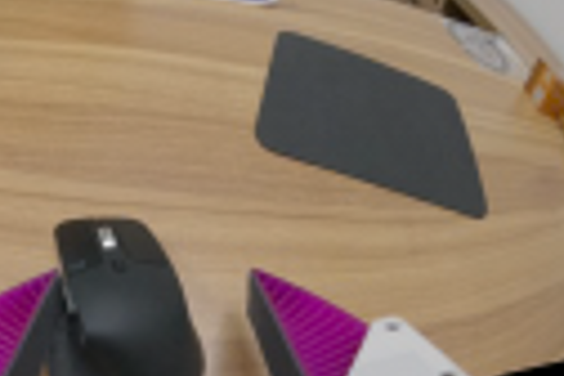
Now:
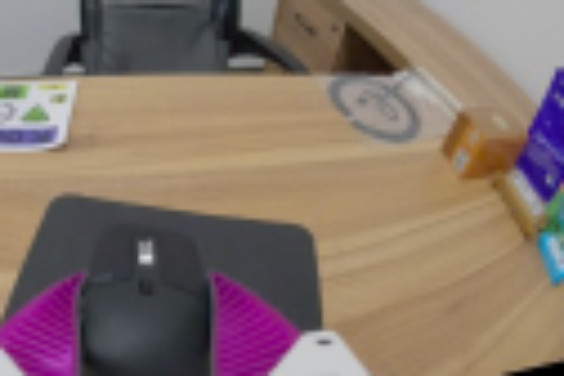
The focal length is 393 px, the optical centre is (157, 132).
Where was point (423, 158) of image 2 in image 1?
[512, 88]
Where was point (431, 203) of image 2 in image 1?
[520, 114]
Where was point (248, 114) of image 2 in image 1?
[397, 21]
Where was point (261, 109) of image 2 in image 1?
[405, 22]
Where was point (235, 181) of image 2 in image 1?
[399, 54]
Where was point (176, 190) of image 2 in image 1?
[364, 48]
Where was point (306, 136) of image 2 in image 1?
[438, 46]
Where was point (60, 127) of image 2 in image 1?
out of view
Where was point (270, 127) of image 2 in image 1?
[414, 33]
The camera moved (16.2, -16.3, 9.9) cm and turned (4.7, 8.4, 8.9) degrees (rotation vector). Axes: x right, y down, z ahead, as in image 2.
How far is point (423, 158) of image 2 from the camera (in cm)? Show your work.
In image 1: (512, 88)
Lens distortion: too large to triangulate
Depth by eye ≈ 45.4 cm
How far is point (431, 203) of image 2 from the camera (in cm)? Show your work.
In image 1: (520, 114)
Lens distortion: too large to triangulate
Depth by eye ≈ 38.8 cm
